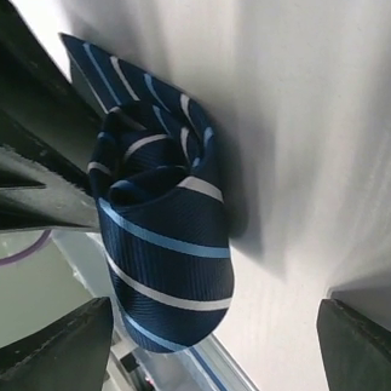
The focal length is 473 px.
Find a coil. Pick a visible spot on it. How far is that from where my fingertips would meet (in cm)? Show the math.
Where the fingertips would meet: pixel (211, 297), depth ≈ 14.9 cm
Coil: pixel (164, 229), depth ≈ 14.1 cm
Ahead = object depth - fingertip depth = 14.1 - 14.9 = -0.8 cm
Right of the fingertips ≈ -1.4 cm
Down from the fingertips ≈ -2.1 cm
Total distance = √(ahead² + right² + down²) = √((-0.8)² + (-1.4)² + (-2.1)²) = 2.6 cm
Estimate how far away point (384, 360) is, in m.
0.090
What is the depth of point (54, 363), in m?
0.094
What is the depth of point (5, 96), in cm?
15.2
